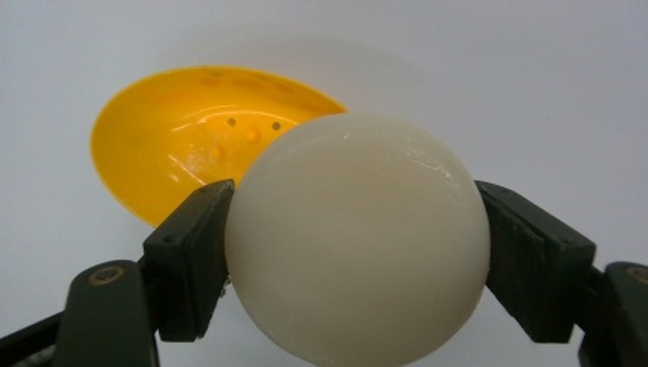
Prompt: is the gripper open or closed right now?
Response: partly open, fingers spread apart

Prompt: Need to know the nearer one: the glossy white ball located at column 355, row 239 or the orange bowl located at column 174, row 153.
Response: The glossy white ball is in front.

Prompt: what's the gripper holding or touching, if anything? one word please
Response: ball

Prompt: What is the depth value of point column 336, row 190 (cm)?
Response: 7.9 cm, roughly.

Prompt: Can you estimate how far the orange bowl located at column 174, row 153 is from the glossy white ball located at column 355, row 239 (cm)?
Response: I'd say 12.8 cm.

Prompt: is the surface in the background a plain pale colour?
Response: yes, it's plain and pale

